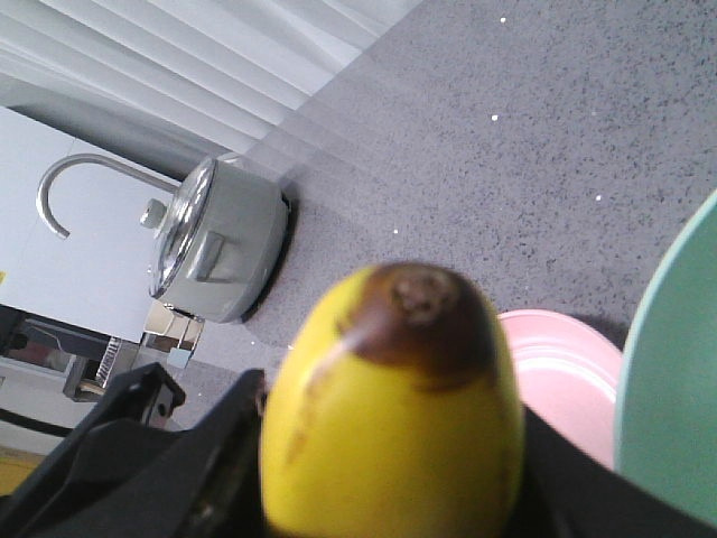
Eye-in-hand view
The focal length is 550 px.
**Would you say the point at [220, 241] is behind the spot at [681, 407], depth-wise, from the camera's view? Return a boolean.**
True

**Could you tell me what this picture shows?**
A tilted close-up view of a dark gripper with a yellow object with a brown patch, above a grey speckled counter with a pink round item, a green item at the edge, and a lidded pot near a faucet.

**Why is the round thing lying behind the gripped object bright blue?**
It isn't blue; it's pink.

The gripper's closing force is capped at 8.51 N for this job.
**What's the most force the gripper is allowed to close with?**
8.51 N

**Which sits further from the lens, the spot at [146, 110] or the spot at [227, 482]?**
spot at [146, 110]

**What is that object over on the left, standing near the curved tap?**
A metal pot with a lid.

**What is the distance between the camera and the spot at [248, 113] in metres?**
1.238

**Give the depth of the spot at [72, 73] relative to the camera. [metres]**
1.222

